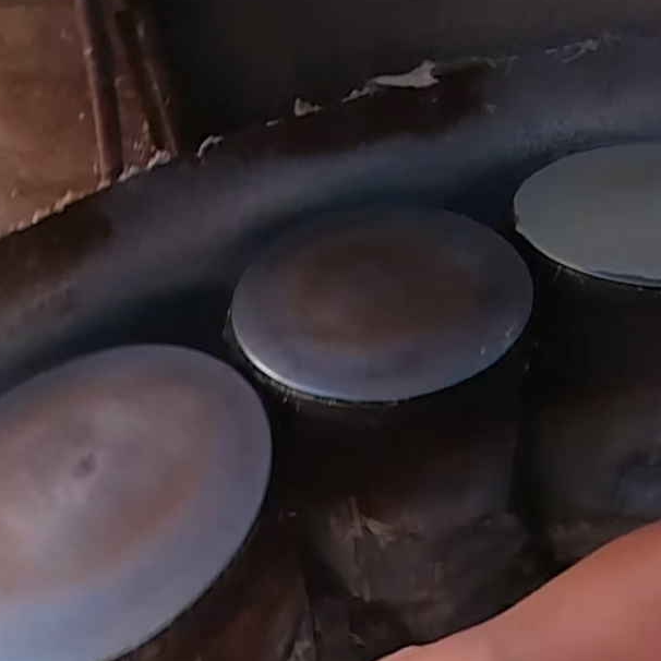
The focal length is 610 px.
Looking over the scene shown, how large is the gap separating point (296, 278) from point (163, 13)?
848 millimetres

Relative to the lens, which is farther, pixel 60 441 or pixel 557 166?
pixel 557 166

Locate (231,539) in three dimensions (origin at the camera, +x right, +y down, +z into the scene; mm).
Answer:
(-89, 187, 556)

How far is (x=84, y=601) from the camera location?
0.53m

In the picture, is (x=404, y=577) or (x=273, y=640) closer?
(x=273, y=640)

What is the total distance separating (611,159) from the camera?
0.96m

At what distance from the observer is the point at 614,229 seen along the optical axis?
32.94 inches

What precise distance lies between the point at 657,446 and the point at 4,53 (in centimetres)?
127.5

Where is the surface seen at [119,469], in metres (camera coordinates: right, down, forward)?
(-0.213, 0.139, 0.618)

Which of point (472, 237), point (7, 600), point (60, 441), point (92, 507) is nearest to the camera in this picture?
point (7, 600)

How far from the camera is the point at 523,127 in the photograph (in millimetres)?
1048

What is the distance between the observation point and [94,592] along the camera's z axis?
1.730ft

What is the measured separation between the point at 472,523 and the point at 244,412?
400mm

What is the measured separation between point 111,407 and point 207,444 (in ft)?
0.42

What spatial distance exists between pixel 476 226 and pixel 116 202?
0.52 metres

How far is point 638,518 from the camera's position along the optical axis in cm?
104.4

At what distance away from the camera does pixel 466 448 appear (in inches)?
32.69

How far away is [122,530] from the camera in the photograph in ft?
1.86

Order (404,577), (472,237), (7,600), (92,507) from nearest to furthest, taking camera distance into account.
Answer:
(7,600)
(92,507)
(472,237)
(404,577)

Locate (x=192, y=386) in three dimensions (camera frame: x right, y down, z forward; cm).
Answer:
(-16.0, 6.5, 70.8)

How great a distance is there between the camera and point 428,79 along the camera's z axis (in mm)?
947

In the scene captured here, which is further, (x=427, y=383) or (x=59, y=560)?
(x=427, y=383)

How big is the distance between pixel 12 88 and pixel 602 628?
4.055 ft
